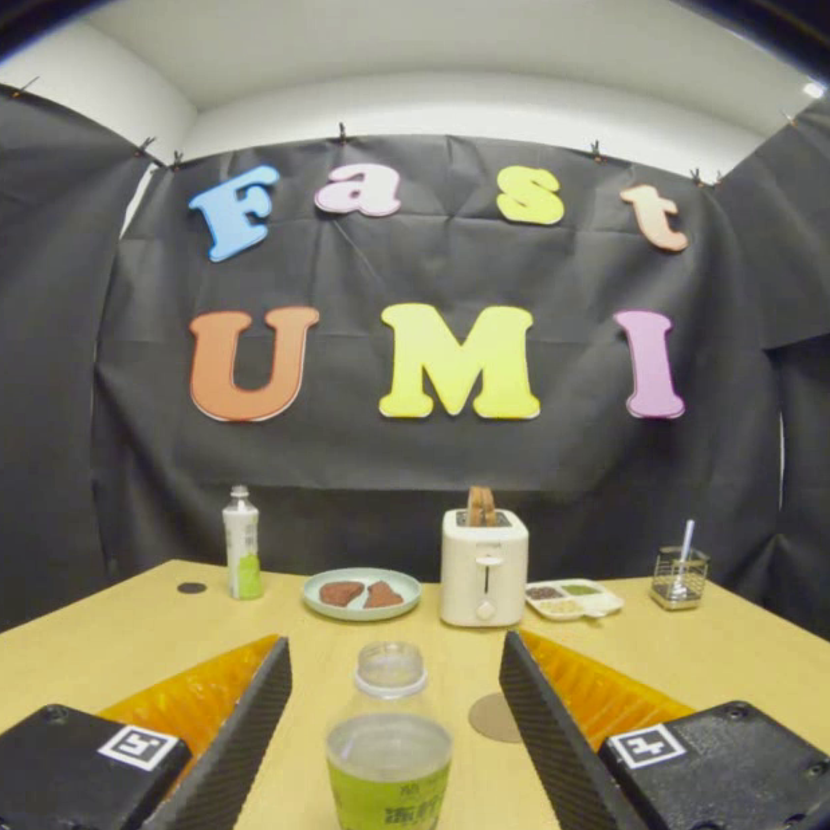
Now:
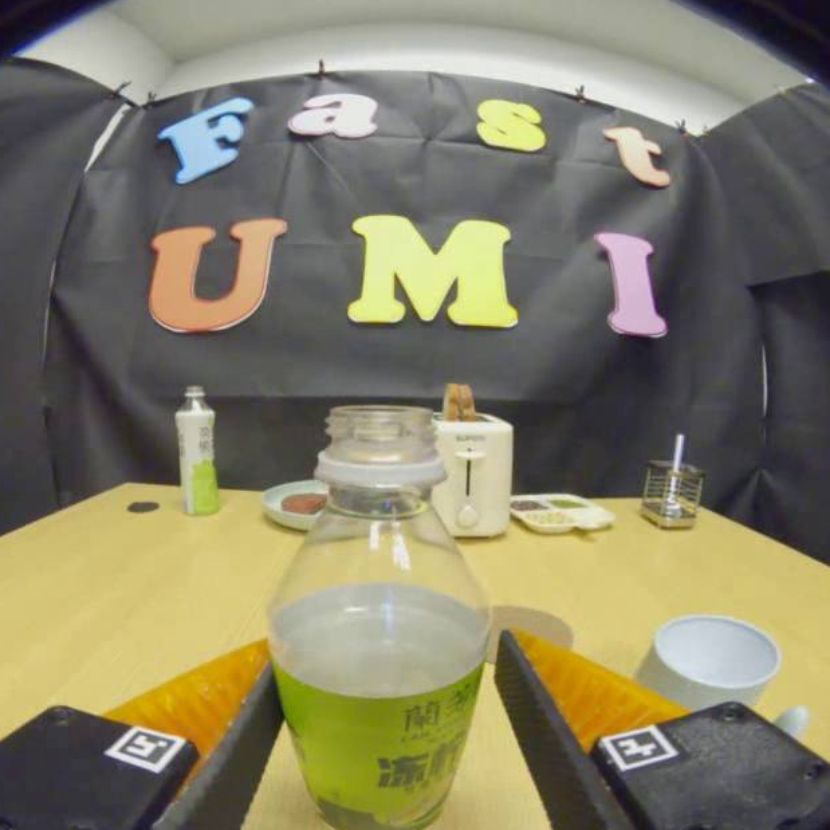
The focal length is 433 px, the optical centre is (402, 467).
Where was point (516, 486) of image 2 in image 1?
[532, 578]
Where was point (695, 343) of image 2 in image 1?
[713, 417]
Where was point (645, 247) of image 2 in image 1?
[663, 323]
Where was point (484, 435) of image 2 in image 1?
[502, 542]
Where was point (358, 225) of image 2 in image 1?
[387, 315]
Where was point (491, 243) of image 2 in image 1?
[514, 330]
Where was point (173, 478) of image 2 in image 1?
[220, 563]
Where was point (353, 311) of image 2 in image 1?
[384, 406]
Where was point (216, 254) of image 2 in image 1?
[253, 341]
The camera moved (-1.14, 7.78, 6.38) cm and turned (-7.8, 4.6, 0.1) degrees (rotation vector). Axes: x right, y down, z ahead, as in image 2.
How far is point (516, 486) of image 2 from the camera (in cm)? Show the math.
In image 1: (532, 578)
Lens distortion: too large to triangulate
Estimated depth: about 80.9 cm
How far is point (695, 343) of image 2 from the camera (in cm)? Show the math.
In image 1: (713, 417)
Lens distortion: too large to triangulate
Estimated depth: about 78.9 cm
